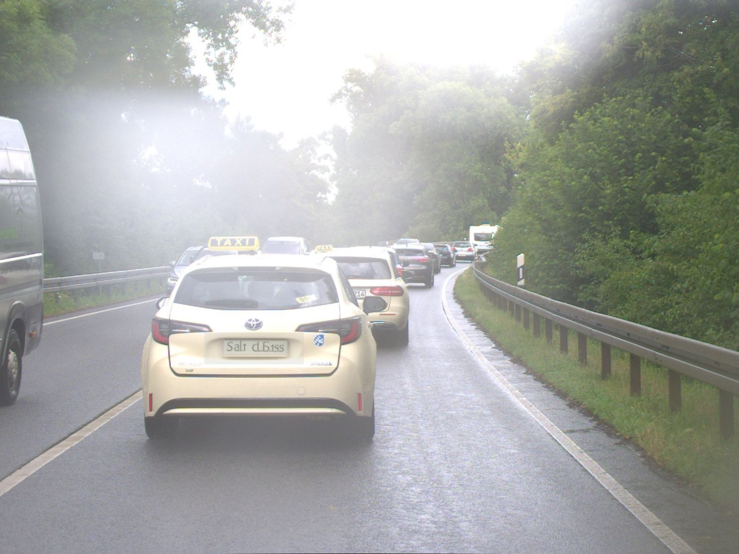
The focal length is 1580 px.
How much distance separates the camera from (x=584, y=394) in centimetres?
1564

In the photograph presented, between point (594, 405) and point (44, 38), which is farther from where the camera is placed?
point (44, 38)

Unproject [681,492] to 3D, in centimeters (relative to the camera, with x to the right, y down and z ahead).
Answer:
(195, 134, 995)

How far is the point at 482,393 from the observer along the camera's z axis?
16.4 meters

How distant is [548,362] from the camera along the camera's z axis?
18911 mm

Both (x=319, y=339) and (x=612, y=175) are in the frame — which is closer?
(x=319, y=339)

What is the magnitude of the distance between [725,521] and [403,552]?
212cm

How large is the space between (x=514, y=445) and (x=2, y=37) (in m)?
26.4

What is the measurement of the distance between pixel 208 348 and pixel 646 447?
3.41 m

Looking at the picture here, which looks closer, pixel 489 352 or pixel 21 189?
pixel 21 189

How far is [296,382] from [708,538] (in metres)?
3.66

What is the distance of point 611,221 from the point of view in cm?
2884

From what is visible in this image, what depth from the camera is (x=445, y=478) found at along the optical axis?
34.3 feet

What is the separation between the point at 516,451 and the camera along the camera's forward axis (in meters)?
11.7

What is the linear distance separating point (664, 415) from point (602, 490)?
131 inches

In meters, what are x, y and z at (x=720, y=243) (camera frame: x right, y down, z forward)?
(4.31, -0.41, 19.53)

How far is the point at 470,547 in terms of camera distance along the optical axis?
796 cm

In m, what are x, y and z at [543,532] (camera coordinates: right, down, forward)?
(0.92, 1.34, 8.39)

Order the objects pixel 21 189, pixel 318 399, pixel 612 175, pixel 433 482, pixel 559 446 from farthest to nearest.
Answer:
pixel 612 175, pixel 21 189, pixel 559 446, pixel 318 399, pixel 433 482

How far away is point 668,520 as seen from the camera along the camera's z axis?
28.9 feet

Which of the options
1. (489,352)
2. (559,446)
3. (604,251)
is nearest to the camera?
(559,446)

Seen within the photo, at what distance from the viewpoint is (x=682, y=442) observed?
1159 cm

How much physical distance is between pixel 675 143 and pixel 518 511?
20278 millimetres
